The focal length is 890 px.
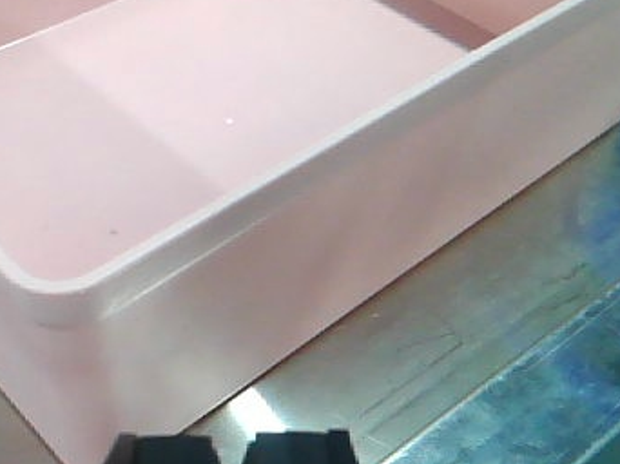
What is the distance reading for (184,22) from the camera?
422 mm

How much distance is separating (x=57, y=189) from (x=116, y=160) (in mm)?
28

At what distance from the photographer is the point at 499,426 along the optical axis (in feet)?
0.924

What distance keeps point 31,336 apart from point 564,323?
0.616 ft

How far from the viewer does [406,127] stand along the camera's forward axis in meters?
0.251

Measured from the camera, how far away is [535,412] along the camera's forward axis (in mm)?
287

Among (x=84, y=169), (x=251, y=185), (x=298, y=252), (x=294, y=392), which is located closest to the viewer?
(x=251, y=185)

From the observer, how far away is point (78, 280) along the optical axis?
0.608ft

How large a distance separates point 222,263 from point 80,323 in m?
0.042

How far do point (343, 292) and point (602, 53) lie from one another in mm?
126

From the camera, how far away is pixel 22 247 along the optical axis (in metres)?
0.306

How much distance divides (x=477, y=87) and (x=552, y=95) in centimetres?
5.8

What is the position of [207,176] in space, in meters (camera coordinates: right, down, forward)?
(-0.040, -0.021, 0.345)

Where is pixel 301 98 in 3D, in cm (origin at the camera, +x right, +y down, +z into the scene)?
(-0.4, -5.7, 38.9)

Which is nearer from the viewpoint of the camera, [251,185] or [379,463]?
[251,185]

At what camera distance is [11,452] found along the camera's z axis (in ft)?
0.863

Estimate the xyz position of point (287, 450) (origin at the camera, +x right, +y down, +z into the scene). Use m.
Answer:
(-0.003, 0.025, 0.102)

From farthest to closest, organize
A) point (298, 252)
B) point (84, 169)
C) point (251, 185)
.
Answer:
point (84, 169) > point (298, 252) > point (251, 185)

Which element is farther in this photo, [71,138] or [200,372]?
[71,138]

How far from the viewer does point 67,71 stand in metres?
0.385

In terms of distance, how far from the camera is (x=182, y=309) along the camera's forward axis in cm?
22.1

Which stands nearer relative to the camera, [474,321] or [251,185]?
[251,185]

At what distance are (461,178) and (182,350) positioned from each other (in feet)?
0.397
